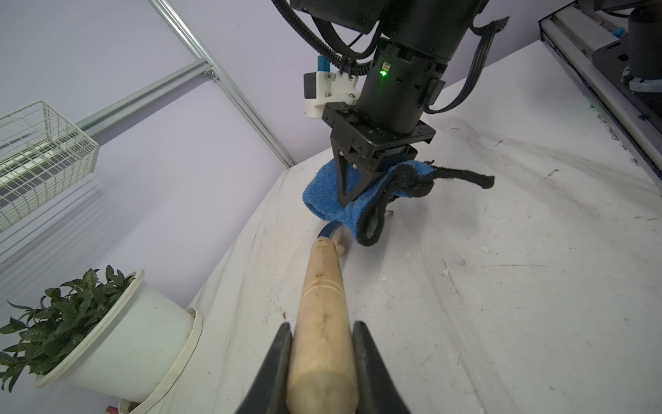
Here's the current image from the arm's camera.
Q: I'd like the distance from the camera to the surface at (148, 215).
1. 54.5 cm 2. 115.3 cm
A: 1
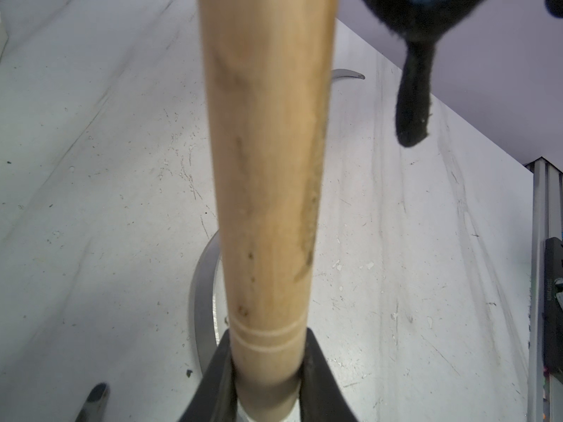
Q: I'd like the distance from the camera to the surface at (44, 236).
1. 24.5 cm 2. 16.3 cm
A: 2
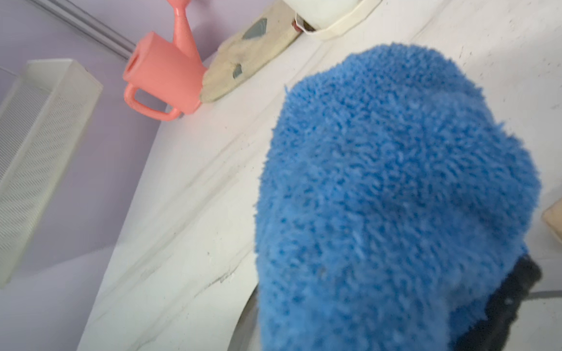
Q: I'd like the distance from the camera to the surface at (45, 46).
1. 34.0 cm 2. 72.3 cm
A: 2
